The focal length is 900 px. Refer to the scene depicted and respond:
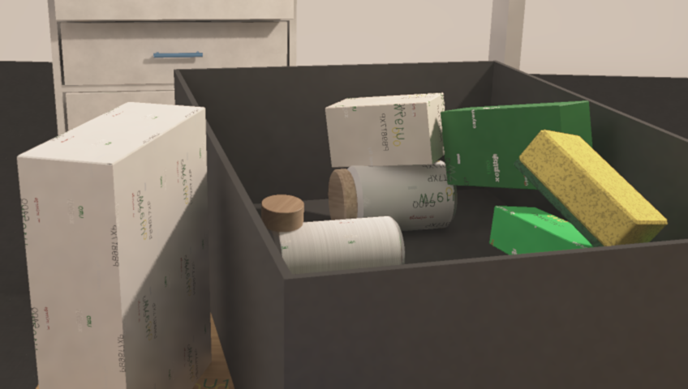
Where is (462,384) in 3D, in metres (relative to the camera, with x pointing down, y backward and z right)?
(0.111, -0.524, 0.070)

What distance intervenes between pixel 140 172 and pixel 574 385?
29.8cm

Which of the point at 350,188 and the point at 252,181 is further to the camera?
the point at 252,181

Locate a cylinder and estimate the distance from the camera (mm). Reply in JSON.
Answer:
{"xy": [282, 213], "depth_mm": 812}

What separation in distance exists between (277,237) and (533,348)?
0.339 meters

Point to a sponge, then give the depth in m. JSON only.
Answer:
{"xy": [588, 191], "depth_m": 0.667}

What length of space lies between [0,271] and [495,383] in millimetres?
2097

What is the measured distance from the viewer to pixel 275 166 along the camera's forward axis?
1082 millimetres

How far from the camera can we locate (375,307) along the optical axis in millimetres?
492

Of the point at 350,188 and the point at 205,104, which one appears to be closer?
the point at 350,188

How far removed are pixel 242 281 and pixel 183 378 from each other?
104 millimetres

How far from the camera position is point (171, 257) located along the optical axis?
2.037 ft

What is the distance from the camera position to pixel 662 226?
691 millimetres

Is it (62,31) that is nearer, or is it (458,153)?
(458,153)

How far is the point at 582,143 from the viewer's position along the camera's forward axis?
0.732 m

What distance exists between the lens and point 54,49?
83.08 inches

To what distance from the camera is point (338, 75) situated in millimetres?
1068

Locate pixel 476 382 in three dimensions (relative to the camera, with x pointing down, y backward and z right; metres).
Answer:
(0.111, -0.527, 0.078)

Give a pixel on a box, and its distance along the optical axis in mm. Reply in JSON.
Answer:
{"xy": [503, 138], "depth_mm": 894}

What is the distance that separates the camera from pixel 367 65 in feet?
3.522
